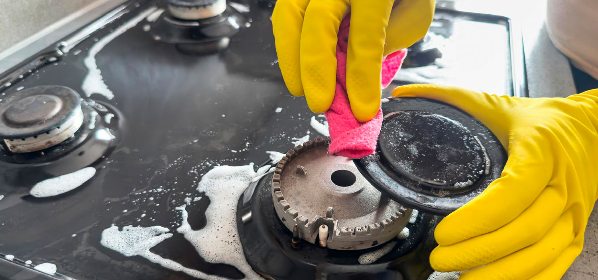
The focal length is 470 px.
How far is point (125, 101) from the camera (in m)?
0.448
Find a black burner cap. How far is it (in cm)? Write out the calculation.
Location: (432, 155)
Endpoints: (355, 160), (504, 165)
Span in pixels = sqrt((504 - 355)^2 + (165 - 160)^2) = 149 px
Physical span: about 9.4 cm
Distance from the camera = focal length * physical span / span in pixels = 470 * 9.4 / 149 = 29.7 cm
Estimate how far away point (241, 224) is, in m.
0.342
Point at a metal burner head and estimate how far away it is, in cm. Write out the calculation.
Location: (332, 200)
Endpoints: (276, 167), (396, 235)
Span in pixels = sqrt((396 - 276)^2 + (235 - 167)^2) = 138 px
Physical span: about 9.4 cm
Distance from the camera = focal length * physical span / span in pixels = 470 * 9.4 / 138 = 32.0 cm
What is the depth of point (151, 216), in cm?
35.1
